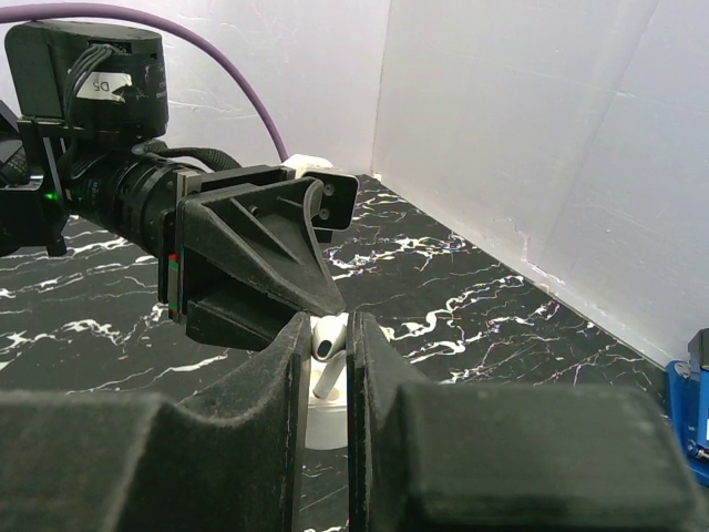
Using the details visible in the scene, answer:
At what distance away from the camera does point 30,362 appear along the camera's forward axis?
37.1 centimetres

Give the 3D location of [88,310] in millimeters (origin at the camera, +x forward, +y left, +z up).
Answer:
(434, 269, -41)

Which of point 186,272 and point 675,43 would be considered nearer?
point 186,272

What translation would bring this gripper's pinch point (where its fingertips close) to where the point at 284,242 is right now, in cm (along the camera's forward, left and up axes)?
(5.7, 2.5, 3.0)

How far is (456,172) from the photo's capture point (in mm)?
681

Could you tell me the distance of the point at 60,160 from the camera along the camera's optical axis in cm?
23.8

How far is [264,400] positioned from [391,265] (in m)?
0.499

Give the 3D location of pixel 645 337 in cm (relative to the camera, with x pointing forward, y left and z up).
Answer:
(48.5, -32.6, -7.6)

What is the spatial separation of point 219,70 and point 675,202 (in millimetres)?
600

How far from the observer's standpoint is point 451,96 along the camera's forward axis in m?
0.659

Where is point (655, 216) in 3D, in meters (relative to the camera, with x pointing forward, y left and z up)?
(0.458, -0.318, 0.057)

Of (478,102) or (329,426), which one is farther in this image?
(478,102)

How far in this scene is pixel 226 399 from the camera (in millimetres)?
72

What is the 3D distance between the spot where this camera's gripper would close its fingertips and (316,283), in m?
0.039

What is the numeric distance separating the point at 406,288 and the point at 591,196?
0.245 metres

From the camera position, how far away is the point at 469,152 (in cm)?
65.4

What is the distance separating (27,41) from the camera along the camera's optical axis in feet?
0.685

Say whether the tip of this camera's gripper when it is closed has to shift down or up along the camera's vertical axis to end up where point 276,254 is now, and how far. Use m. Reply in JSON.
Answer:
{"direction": "up", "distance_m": 0.024}

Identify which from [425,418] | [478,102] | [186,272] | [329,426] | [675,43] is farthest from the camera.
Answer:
[478,102]

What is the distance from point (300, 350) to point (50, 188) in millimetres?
216

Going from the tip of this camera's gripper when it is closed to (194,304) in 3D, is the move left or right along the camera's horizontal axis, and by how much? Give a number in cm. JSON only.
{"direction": "left", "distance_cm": 6.8}

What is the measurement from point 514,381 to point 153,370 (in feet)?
1.080

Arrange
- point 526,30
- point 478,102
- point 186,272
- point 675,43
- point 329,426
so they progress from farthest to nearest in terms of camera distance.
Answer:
point 478,102 > point 526,30 > point 675,43 > point 186,272 > point 329,426

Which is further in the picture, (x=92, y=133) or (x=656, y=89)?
(x=656, y=89)

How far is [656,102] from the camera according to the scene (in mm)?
436

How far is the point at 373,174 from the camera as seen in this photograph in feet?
2.808

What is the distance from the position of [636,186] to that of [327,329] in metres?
0.463
